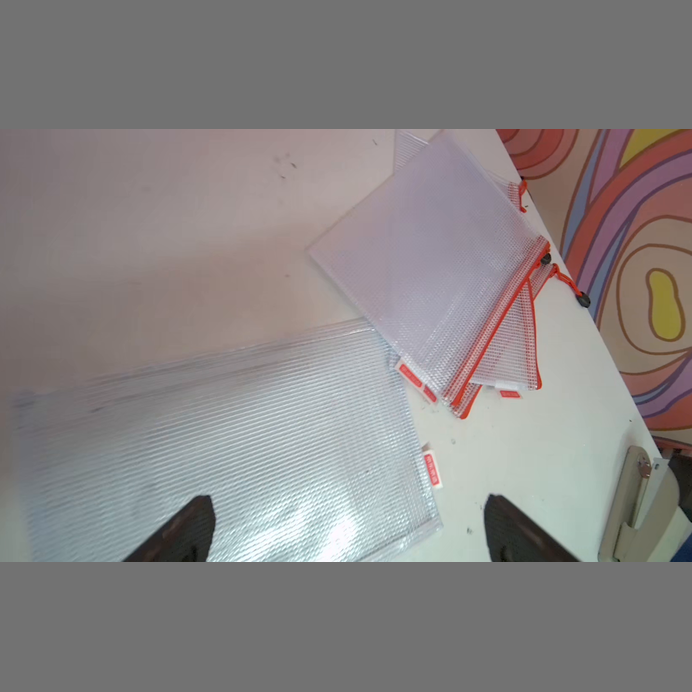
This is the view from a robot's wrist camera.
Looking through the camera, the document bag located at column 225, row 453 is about one hundred eighty-seven millimetres away.
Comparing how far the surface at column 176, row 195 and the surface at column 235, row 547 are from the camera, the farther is the surface at column 176, row 195.
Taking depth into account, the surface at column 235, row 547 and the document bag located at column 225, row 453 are fifty-six millimetres apart.
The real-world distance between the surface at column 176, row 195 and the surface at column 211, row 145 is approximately fifty-one millimetres.
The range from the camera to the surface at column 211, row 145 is two hundred twenty-seven millimetres.
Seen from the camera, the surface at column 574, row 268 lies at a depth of four hundred forty-one millimetres.
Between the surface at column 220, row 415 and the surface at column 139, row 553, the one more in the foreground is the surface at column 139, row 553.
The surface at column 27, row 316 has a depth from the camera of one hundred sixty-three millimetres.
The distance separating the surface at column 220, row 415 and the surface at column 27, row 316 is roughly one hundred nineteen millimetres.
